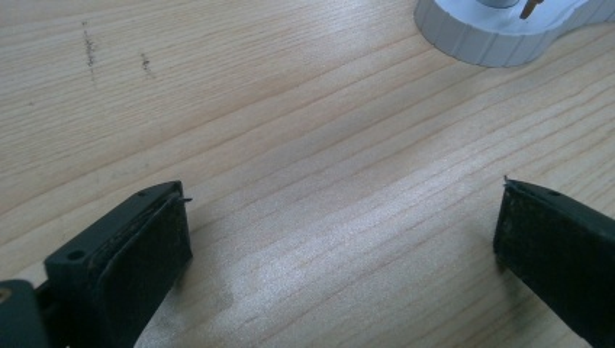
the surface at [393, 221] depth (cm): 10.0
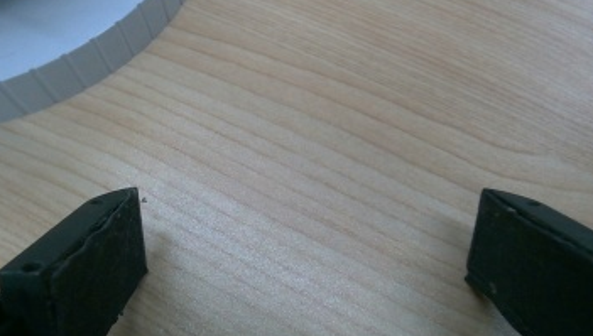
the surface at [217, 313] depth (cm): 9.0
